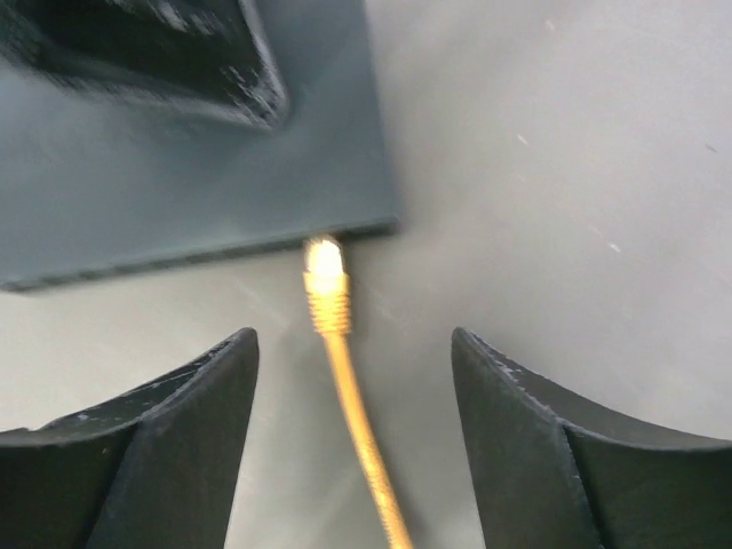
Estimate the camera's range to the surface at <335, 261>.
17 cm

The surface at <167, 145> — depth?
17 cm

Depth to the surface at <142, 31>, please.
11 cm

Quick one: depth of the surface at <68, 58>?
10 cm

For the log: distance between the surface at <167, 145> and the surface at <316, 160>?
6 cm

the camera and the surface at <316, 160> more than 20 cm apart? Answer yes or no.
no

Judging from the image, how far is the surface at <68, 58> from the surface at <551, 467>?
13 cm

